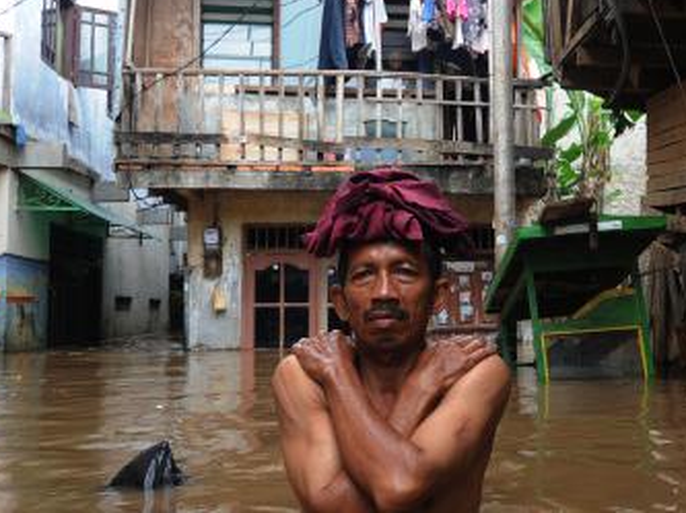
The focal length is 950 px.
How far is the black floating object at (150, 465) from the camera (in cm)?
394.9
